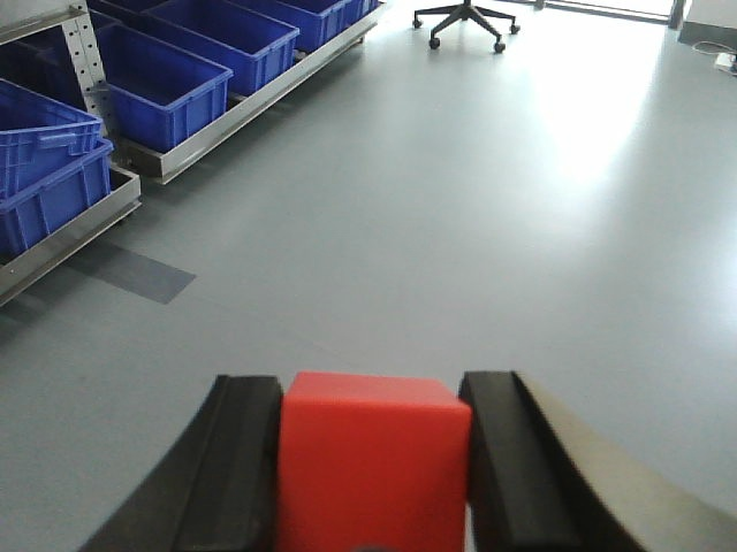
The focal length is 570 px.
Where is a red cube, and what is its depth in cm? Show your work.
Pixel: (374, 447)
Edge pixels: (279, 461), (467, 471)
Apparent span = sqrt((467 - 279)**2 + (471 - 461)**2) = 188 px
Actual span ~ 3.4 cm
Distance from the camera = focal length * actual span / apparent span = 570 * 3.4 / 188 = 10.3 cm
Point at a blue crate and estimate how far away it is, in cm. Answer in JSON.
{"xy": [37, 212], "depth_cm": 134.4}
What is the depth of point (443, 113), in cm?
255.4
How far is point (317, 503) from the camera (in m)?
0.102
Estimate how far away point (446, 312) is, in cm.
156.0
